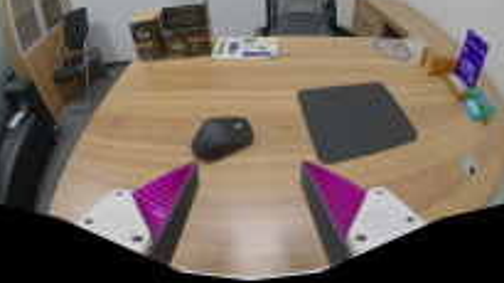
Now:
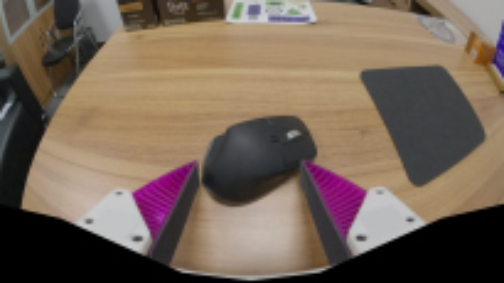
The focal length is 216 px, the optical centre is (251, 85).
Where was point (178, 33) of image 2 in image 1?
[179, 65]
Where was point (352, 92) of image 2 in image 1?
[288, 104]
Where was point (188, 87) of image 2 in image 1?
[185, 102]
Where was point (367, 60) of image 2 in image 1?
[309, 82]
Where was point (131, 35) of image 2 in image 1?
[145, 65]
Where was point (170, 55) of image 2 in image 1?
[174, 81]
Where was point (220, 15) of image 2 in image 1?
[207, 52]
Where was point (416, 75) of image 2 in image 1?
[348, 91]
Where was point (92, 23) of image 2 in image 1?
[98, 44]
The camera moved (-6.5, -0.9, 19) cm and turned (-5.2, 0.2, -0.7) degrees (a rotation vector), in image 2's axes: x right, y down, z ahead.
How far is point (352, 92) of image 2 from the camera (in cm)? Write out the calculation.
Same point in image 1: (288, 104)
Lens distortion: too large to triangulate
Depth by eye ≈ 28.6 cm
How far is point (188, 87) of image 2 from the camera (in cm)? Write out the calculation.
Same point in image 1: (185, 102)
Lens distortion: small
Without the rotation = (185, 102) rotated by (5.2, -0.2, 0.7) degrees = (184, 82)
Parallax in y = 82 − 87 = -5 px, too small to triangulate
Depth by eye ≈ 30.5 cm
